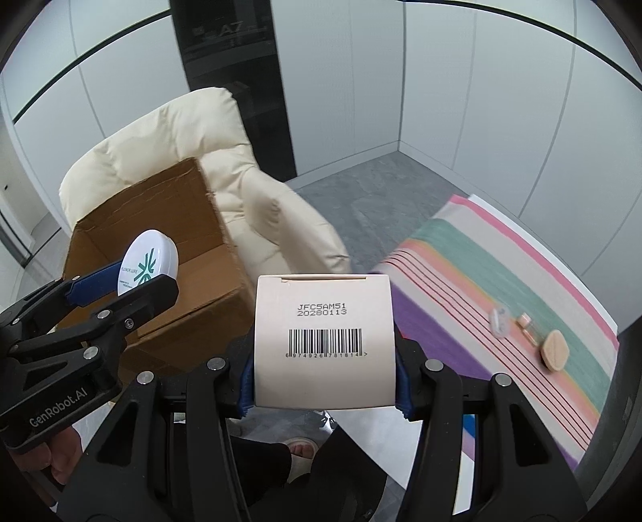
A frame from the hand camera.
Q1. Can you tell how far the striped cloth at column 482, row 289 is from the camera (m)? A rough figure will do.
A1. about 0.36m

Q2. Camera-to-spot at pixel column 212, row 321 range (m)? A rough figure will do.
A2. about 0.20m

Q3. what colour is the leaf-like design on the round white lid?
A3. green

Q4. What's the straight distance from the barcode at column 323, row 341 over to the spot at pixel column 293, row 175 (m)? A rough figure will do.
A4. about 1.25m

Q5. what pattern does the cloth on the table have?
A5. multicoloured stripes

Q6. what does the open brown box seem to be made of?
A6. cardboard

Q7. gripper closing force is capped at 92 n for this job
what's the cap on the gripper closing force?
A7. 92 n

